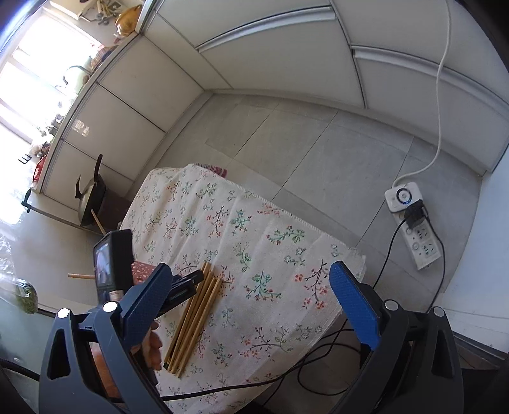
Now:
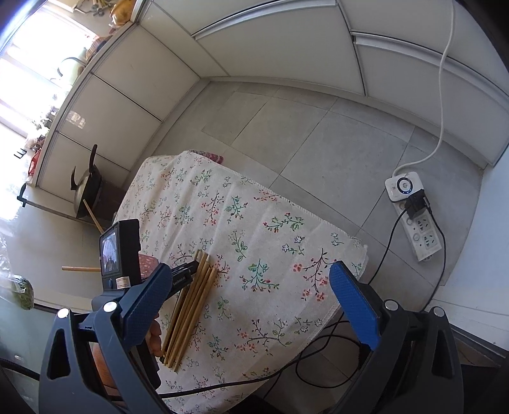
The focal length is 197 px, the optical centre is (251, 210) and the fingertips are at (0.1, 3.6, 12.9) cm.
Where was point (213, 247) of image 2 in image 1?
[217, 258]
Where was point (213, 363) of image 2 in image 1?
[217, 370]
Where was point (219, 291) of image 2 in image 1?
[224, 300]
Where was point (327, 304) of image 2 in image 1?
[327, 311]
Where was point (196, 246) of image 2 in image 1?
[201, 256]
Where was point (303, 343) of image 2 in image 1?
[304, 349]
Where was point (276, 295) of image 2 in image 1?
[279, 304]
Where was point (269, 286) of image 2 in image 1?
[271, 295]
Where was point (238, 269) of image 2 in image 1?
[242, 280]
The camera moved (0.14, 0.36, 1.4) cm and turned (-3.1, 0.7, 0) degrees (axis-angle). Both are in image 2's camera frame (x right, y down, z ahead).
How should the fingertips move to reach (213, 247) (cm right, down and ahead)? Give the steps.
Same point in image 1: (217, 258)
Lens distortion: small
Corrected for the turn = (217, 258) rotated by (3.1, -0.7, 0) degrees = (215, 247)
Shift in x = 215 − 213 = 2 px, too small to triangulate
Estimated depth ≈ 30.4 cm
Right of the camera ≈ -6.0 cm
Down from the camera ≈ 5.8 cm
From the fingertips = (right, down, depth) − fingertips = (-6.0, 5.8, 30.4) − (0.1, 3.6, 12.9) = (-6.1, 2.2, 17.5) cm
If I closed now, would that point be between the fingertips? no
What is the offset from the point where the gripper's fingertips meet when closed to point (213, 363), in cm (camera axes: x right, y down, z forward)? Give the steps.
Same point in image 1: (217, 370)
Lens distortion: too large to triangulate
Estimated depth ≈ 23.1 cm
Right of the camera ≈ -5.8 cm
Down from the camera ≈ 23.6 cm
From the fingertips = (right, down, depth) − fingertips = (-5.8, 23.6, 23.1) − (0.1, 3.6, 12.9) = (-5.9, 20.0, 10.2) cm
If I closed now, would that point be between the fingertips? no
